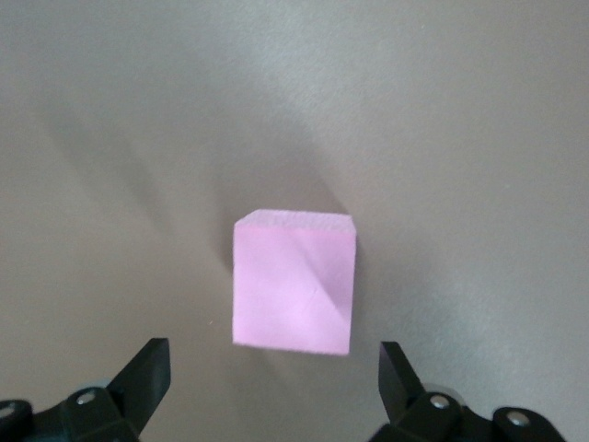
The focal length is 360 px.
How far apart sideways are the gripper tips and the pink block, and in what direction?
The TCP must translate sideways to align with the pink block, by 8 mm right.

how far forward along the gripper's pointing direction is the pink block relative to the finger tips
The approach depth from the fingertips to the pink block is about 13 mm.

